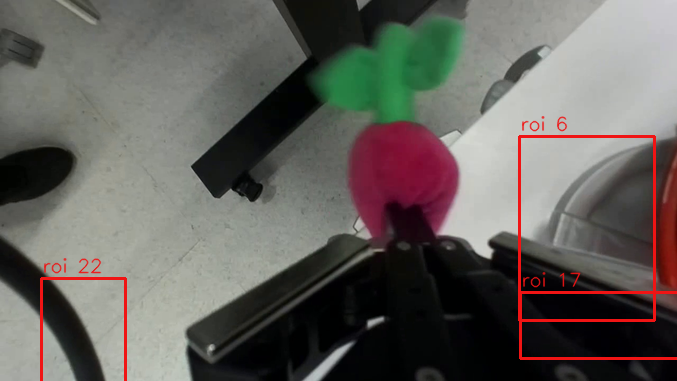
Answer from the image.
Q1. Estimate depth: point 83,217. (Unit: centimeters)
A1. 75.6 cm

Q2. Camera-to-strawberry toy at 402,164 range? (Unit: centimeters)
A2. 16.3 cm

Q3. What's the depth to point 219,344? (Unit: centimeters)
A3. 8.6 cm

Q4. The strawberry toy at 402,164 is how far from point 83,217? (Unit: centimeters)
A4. 79.3 cm

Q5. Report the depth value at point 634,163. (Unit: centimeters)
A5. 19.2 cm

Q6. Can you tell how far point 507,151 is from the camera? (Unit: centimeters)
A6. 21.5 cm

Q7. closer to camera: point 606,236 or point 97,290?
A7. point 606,236

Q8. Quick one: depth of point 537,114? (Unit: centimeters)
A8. 21.3 cm

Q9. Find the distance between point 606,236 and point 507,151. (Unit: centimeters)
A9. 6.3 cm

